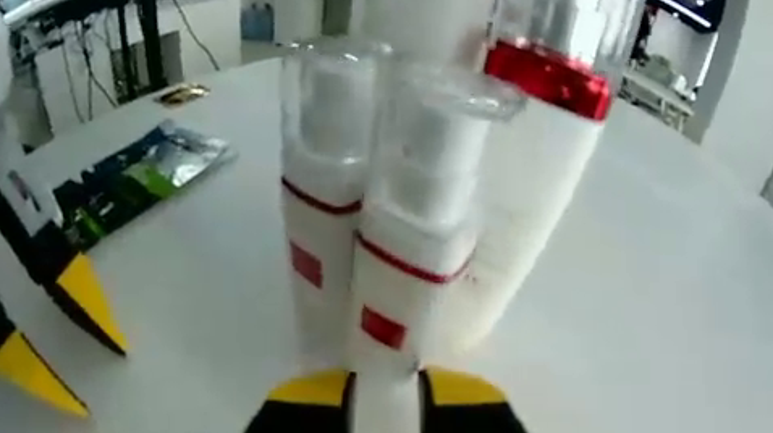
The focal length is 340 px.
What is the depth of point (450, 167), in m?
0.067
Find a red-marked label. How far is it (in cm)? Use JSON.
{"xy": [388, 333], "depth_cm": 9.9}
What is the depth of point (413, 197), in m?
0.073
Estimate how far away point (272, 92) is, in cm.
36.3
